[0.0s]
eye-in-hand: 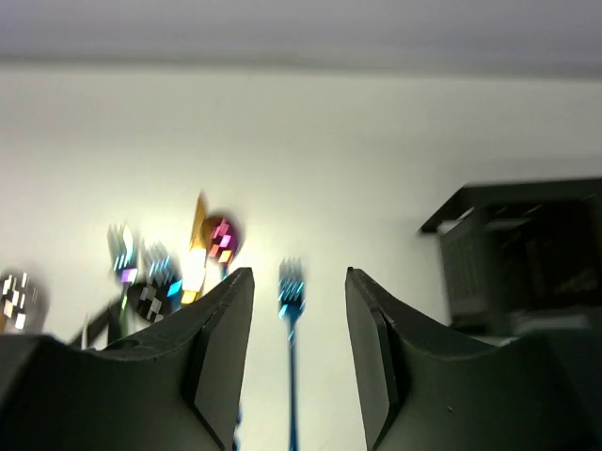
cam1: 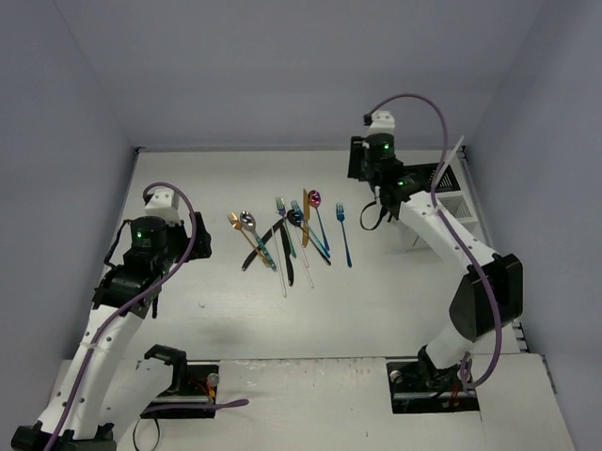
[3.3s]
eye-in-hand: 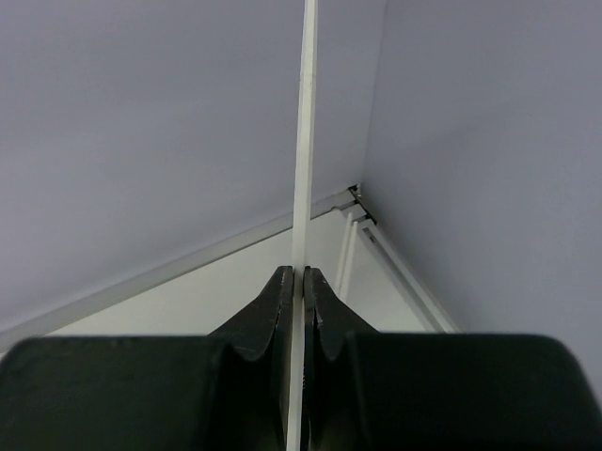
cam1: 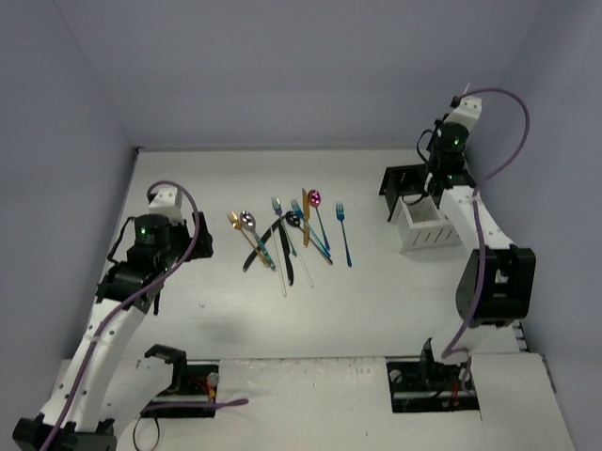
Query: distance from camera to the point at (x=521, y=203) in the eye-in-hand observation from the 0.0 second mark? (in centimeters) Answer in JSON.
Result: {"answer_cm": 26.7}
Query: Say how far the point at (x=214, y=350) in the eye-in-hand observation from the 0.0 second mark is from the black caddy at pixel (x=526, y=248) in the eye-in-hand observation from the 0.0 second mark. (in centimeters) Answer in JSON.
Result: {"answer_cm": 31.7}
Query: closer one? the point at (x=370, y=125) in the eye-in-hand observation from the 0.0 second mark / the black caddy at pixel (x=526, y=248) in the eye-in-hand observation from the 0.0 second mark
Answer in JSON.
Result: {"answer": "black caddy at pixel (x=526, y=248) in the eye-in-hand observation from the 0.0 second mark"}
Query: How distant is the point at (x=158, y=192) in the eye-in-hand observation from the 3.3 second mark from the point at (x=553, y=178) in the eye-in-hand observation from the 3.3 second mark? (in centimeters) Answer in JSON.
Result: {"answer_cm": 35.3}
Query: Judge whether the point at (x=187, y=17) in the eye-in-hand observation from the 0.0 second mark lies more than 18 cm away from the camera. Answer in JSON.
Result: {"answer": true}
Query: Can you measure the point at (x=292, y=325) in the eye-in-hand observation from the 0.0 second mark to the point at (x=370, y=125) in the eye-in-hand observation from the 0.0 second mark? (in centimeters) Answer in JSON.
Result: {"answer_cm": 24.1}
